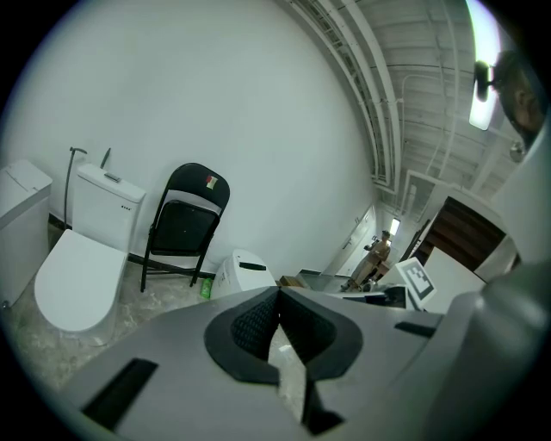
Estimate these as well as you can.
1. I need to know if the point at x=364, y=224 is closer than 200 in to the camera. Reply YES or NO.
YES
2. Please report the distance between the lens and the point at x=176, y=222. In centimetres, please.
~75.0 cm
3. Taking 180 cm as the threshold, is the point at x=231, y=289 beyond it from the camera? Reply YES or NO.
NO
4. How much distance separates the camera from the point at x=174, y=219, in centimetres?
~72.0 cm
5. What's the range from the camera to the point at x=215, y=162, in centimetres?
~84.4 cm
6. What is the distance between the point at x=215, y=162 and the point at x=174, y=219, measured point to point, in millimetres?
~489 mm
